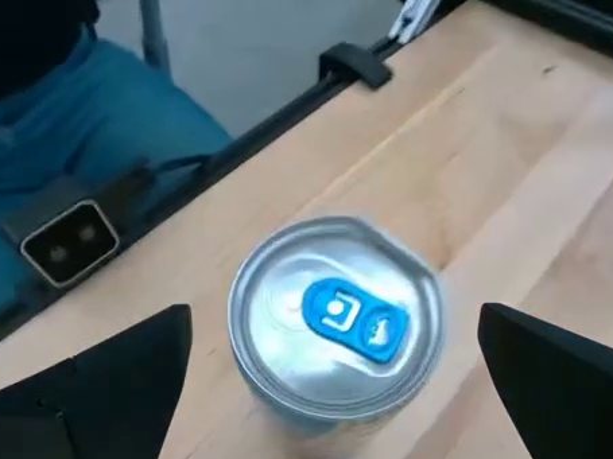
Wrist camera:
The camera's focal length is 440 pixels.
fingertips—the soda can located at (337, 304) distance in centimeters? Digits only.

0.6

